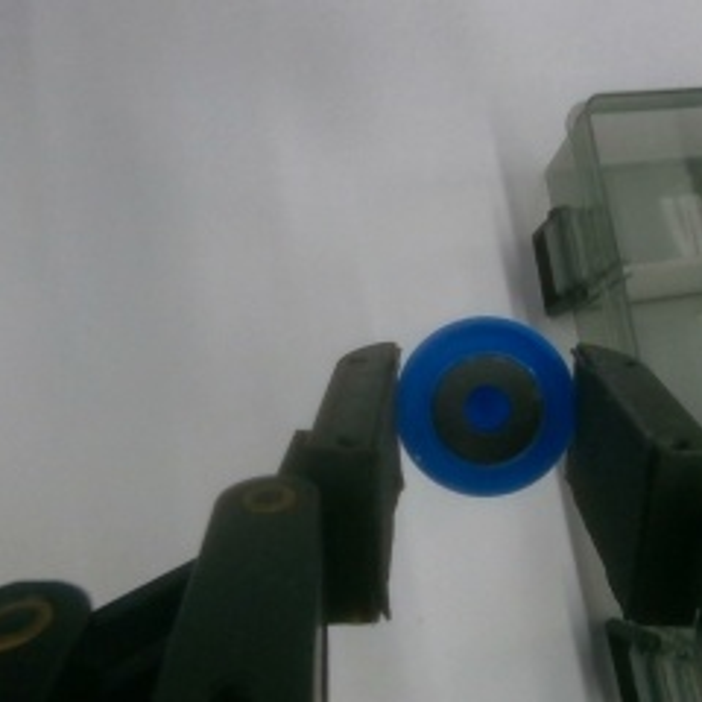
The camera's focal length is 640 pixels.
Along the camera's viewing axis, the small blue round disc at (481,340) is 8.5 cm out.
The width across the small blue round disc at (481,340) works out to 2.4 cm.
